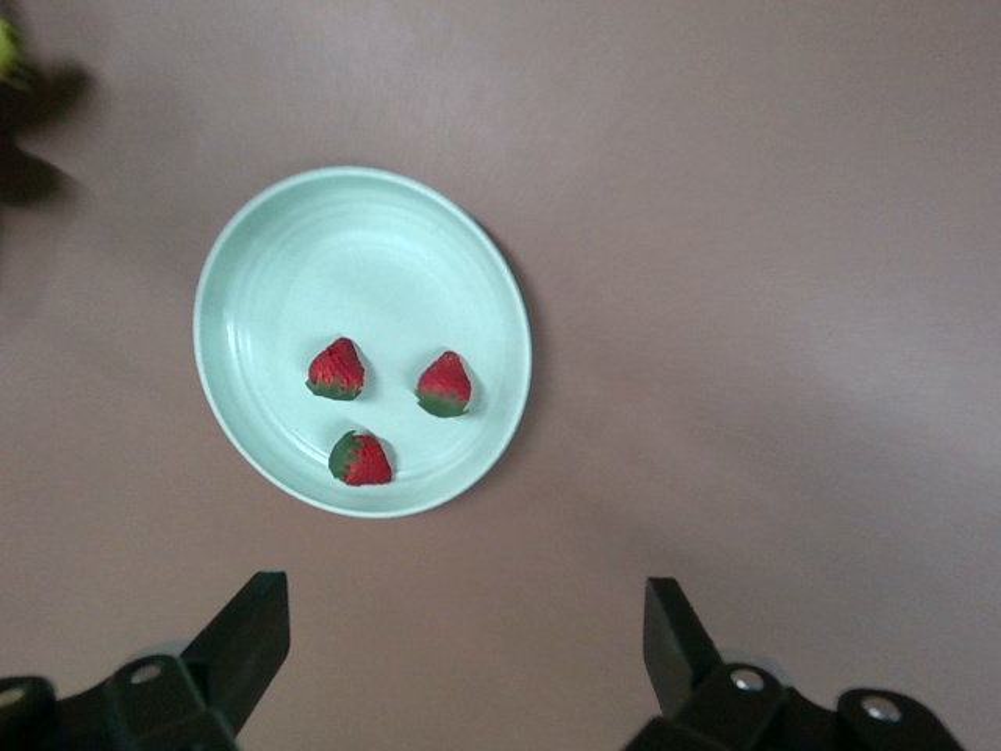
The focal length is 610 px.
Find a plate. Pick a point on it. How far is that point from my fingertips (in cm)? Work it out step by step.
Where the fingertips would meet: at (467, 611), depth: about 16.4 cm
Plate: at (346, 251), depth: about 35.0 cm
Ahead = object depth - fingertip depth = 35.0 - 16.4 = 18.6 cm
Right of the fingertips: about -8.2 cm
Down from the fingertips: about -13.8 cm
Straight-line distance = sqrt(ahead^2 + right^2 + down^2) = sqrt(18.6^2 + (-8.2)^2 + (-13.8)^2) = 24.6 cm
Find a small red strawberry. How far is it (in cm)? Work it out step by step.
Location: (360, 462)
Edges: (328, 460), (384, 456)
Size in pixels = sqrt((384 - 328)^2 + (460 - 456)^2) = 56 px
Real size: about 3.2 cm
Depth = focal length * real size / size in pixels = 610 * 3.2 / 56 = 34.9 cm
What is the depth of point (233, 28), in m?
0.334
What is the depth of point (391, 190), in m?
0.326
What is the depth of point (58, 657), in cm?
46.4
